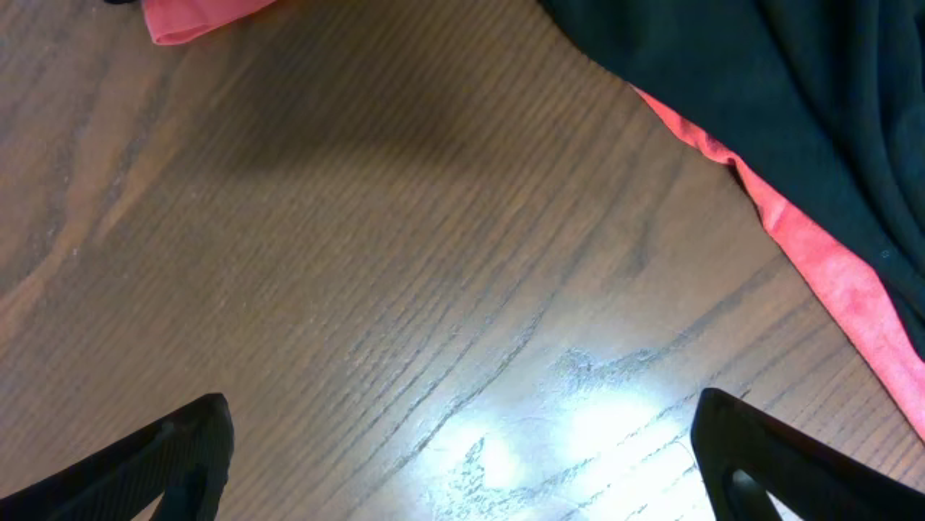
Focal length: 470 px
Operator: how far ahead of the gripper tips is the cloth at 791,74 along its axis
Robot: about 123 millimetres
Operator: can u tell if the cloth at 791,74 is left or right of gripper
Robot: right
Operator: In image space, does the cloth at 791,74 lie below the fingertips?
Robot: no
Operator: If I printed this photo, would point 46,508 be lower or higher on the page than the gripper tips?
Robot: lower
